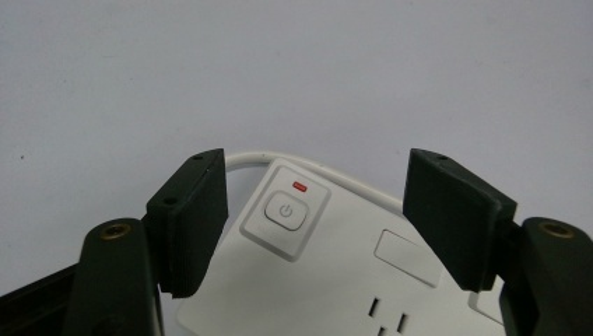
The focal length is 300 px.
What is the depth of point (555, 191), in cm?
18.4
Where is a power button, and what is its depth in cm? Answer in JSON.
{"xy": [287, 210], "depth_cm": 13.9}
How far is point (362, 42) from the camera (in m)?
0.22
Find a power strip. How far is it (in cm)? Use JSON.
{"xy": [326, 269], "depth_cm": 13.1}
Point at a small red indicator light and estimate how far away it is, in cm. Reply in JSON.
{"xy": [299, 186], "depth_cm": 14.4}
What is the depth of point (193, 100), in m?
0.19
